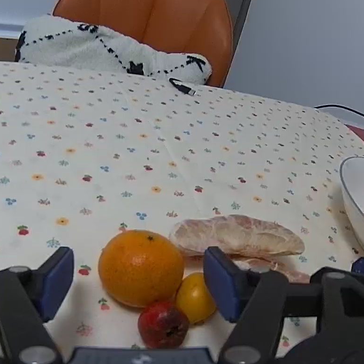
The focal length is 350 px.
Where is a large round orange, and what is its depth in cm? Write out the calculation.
Position in the image: (139, 267)
Edge pixels: (98, 258), (181, 280)
Size in the image = √((181 - 98)² + (280 - 258)²) = 86 px
True size ≈ 4.4 cm
Distance = focal length × true size / size in the image = 350 × 4.4 / 86 = 17.9 cm
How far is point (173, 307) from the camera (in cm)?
16.0
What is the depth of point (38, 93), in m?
0.37
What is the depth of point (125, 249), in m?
0.17
